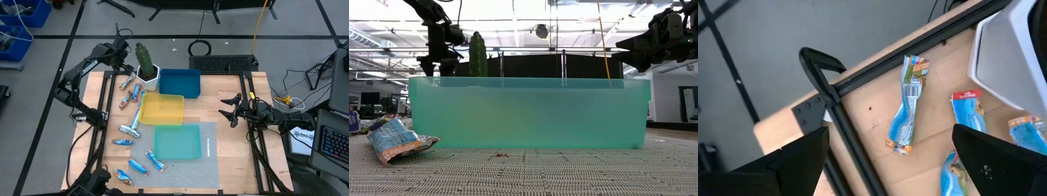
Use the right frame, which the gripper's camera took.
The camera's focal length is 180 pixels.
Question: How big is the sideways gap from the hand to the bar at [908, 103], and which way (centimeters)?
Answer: About 3.5 cm to the right.

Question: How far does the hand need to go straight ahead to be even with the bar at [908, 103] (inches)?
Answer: Roughly 4.8 in ahead of the tips.

